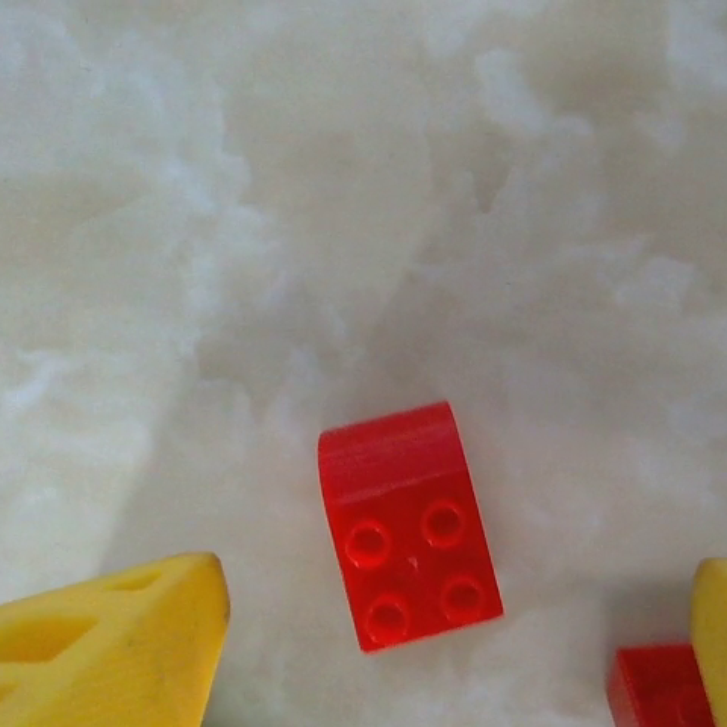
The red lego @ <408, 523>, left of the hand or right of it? Left
